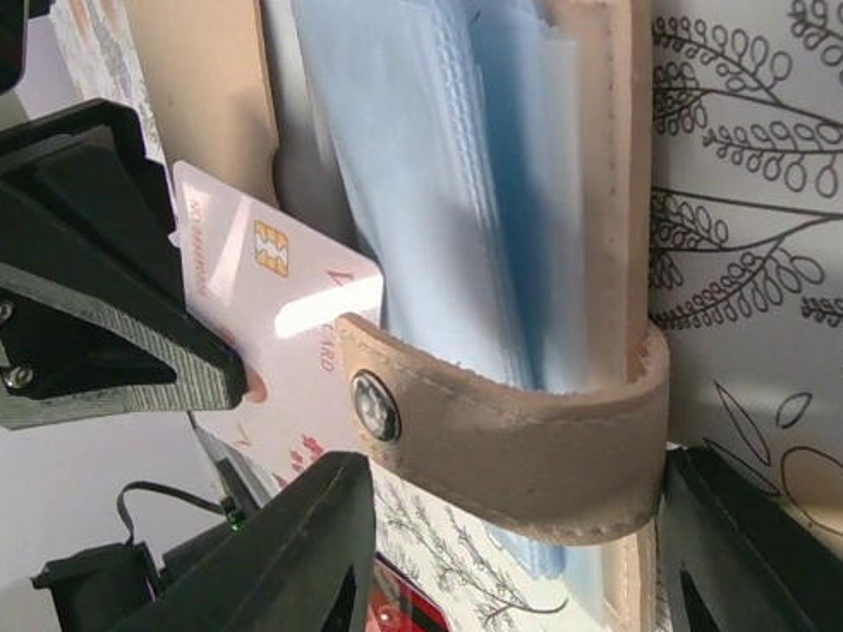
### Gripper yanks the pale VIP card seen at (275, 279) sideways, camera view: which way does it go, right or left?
Right

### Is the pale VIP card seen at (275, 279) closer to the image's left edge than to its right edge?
Yes

